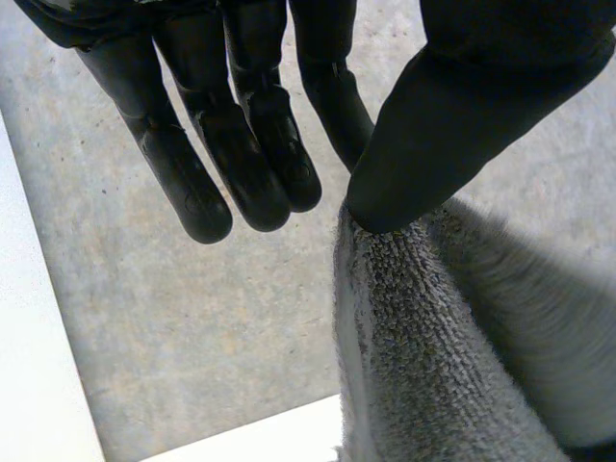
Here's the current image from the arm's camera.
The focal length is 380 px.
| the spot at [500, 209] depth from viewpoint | 28.7 inches. |
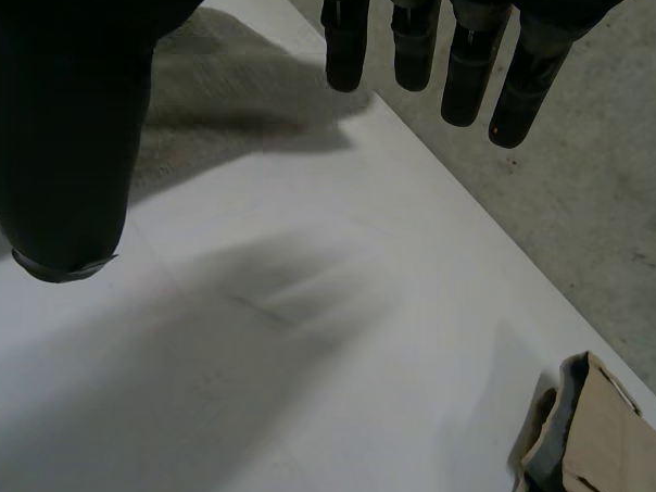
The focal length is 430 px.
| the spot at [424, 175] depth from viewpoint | 22.5 inches. |
